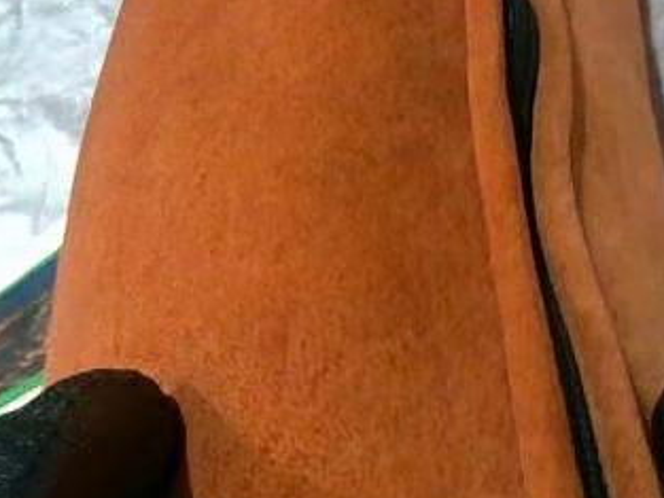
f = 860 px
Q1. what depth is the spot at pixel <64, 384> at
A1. 3.7 inches.

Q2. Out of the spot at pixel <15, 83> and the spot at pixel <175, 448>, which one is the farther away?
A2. The spot at pixel <15, 83>.

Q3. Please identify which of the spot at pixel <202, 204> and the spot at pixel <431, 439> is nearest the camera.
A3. The spot at pixel <431, 439>.

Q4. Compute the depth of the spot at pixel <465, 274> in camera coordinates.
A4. 3.8 inches.

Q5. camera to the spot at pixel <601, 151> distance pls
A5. 4.8 inches.

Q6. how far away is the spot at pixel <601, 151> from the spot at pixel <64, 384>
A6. 3.1 inches.

